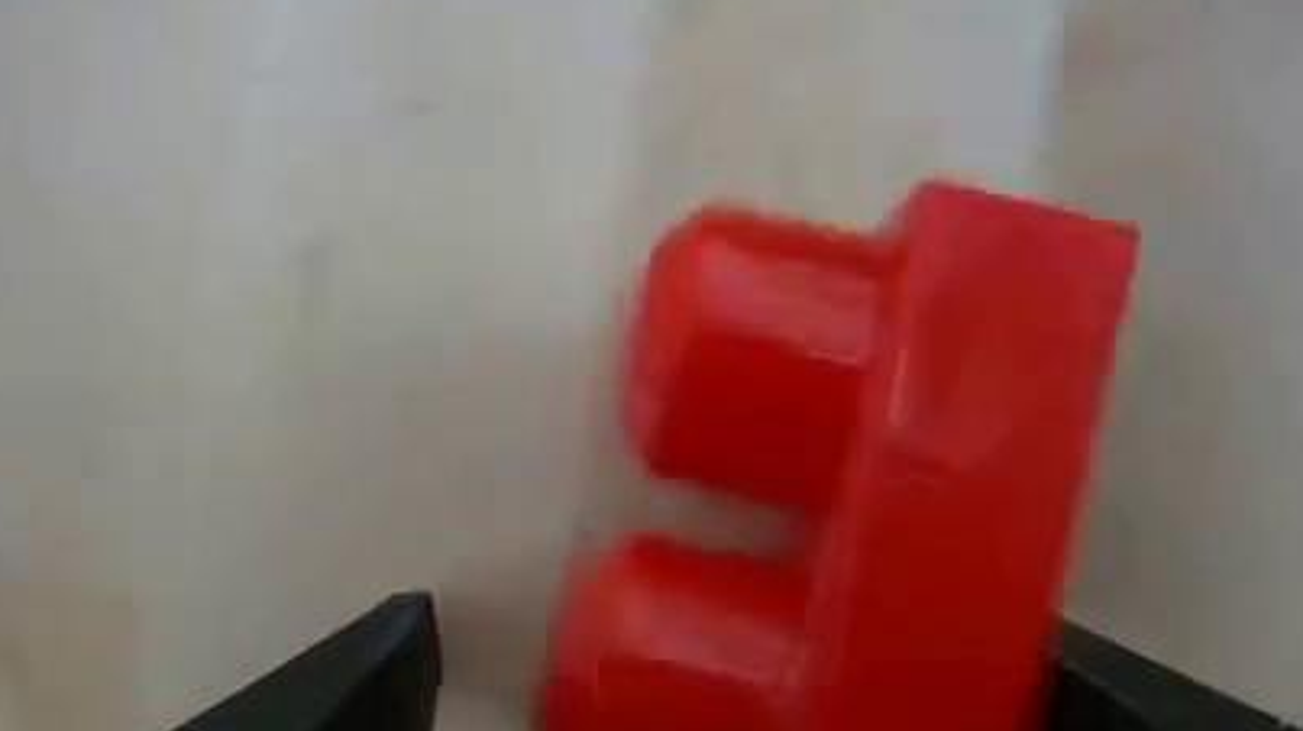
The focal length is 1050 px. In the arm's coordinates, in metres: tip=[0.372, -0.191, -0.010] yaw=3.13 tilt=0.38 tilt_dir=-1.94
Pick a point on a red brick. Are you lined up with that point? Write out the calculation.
Red brick: at (877, 587)
Going straight down, the gripper lands at: (704, 632)
Gap right in the image ≈ 0.005 m
Gap up in the image ≈ 0.009 m
Image right, in the arm's axes = (cos(yaw), sin(yaw)) = (cos(3.13), sin(3.13)) = (-1.000, 0.012)
Image up, in the arm's axes = (-sin(yaw), cos(yaw)) = (-0.012, -1.000)
Move = gap right × image right + gap up × image up = 0.005 × (-1.000, 0.012) + 0.009 × (-0.012, -1.000) = (-0.005, -0.009) m
New position = tip + move = (0.372, -0.191) + (-0.005, -0.009) = (0.367, -0.200) m
Length of the move = √((-0.005)² + (-0.009)²) = 0.010 m
Lined up (within 0.02 m)? 0.010 < 0.02, so yes
